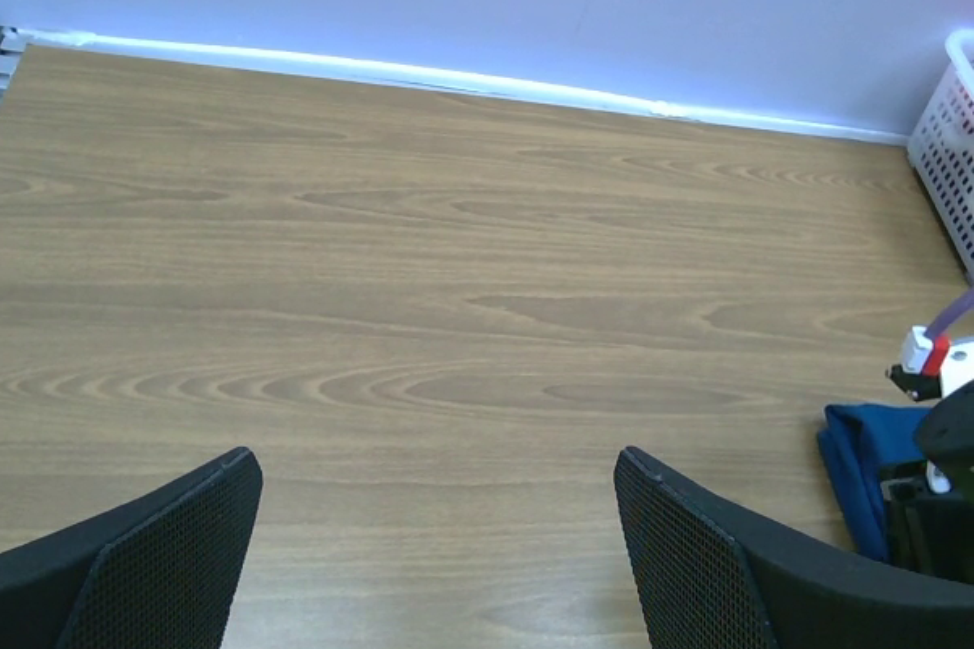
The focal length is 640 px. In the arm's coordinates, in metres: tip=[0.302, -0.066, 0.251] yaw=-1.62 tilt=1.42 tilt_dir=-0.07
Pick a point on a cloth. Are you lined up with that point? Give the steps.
Cloth: pixel (864, 439)
Where the gripper would land, going straight down: (377, 633)
Gap right in the picture ≈ 0.324 m
Gap up in the picture ≈ 0.130 m
Picture right, in the arm's axes = (cos(yaw), sin(yaw)) = (cos(-1.62), sin(-1.62)) = (-0.049, -0.999)
Picture up, in the arm's axes = (-sin(yaw), cos(yaw)) = (0.999, -0.049)
Move = gap right × picture right + gap up × picture up = 0.324 × (-0.049, -0.999) + 0.130 × (0.999, -0.049) = (0.114, -0.330) m
Target = tip + move = (0.302, -0.066) + (0.114, -0.330) = (0.416, -0.396) m
Distance to move = √(0.114² + (-0.330)²) = 0.349 m
Lined up (within 0.02 m)? 0.349 ≥ 0.02, so no
